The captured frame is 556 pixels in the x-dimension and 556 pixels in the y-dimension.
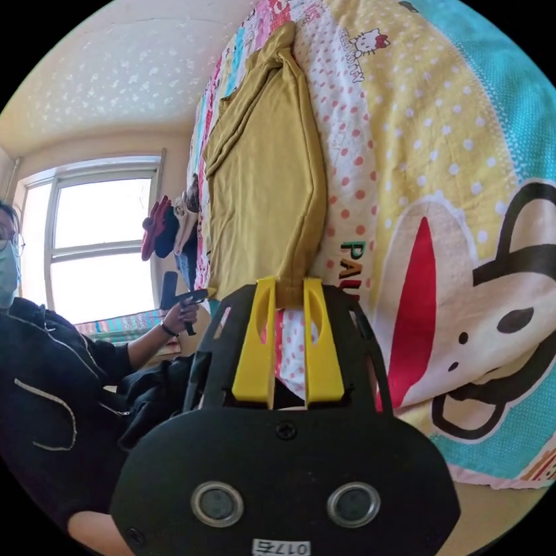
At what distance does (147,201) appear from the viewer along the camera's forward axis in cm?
157.3

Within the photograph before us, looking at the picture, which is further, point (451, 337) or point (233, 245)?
point (233, 245)

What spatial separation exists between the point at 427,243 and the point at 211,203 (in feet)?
1.883

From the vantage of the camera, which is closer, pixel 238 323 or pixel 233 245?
pixel 238 323

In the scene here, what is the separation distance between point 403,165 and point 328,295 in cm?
11.3

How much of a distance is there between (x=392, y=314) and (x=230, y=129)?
0.494 meters

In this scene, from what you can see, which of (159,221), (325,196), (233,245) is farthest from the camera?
(159,221)

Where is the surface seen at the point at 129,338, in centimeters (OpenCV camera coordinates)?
(-133.7, 51.7, 131.8)

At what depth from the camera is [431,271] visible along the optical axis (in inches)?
3.68

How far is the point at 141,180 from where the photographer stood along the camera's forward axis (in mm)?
1503

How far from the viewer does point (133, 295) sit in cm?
155.6

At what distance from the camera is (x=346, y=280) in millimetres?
159

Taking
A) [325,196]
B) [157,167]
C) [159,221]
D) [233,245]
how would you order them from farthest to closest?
1. [157,167]
2. [159,221]
3. [233,245]
4. [325,196]

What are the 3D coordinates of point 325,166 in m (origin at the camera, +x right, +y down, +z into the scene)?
(0.046, -0.112, 0.164)

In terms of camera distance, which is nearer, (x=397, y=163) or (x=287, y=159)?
(x=397, y=163)

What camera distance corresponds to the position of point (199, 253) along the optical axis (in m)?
0.806

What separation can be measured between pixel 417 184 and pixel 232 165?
406 mm

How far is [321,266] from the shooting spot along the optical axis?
17.6cm

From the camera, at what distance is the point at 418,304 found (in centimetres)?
10.1

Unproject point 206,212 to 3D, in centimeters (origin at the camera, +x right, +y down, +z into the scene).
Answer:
(-26.9, -24.5, 64.9)

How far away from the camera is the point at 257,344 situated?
7.6 centimetres

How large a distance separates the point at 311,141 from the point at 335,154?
34 mm

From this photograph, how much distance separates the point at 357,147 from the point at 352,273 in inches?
4.48
